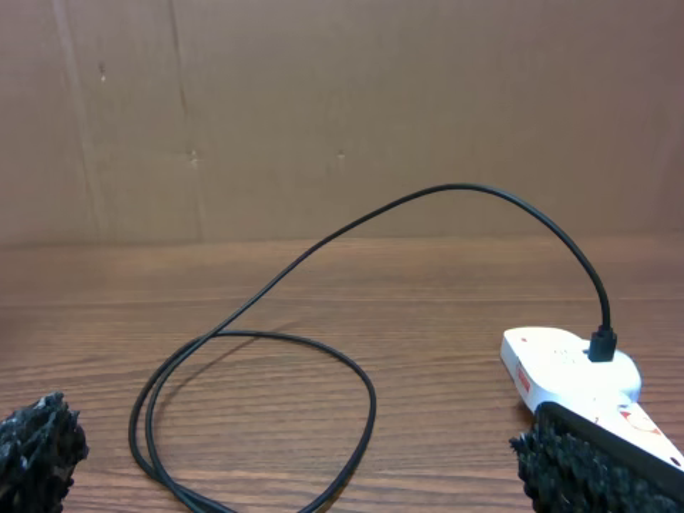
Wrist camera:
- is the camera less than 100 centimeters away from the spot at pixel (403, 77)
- yep
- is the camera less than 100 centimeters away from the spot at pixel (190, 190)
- yep
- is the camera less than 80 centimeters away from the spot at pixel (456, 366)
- yep
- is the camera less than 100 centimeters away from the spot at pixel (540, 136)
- yep
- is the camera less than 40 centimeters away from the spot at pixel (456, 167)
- nope
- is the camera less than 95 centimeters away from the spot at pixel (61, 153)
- yep
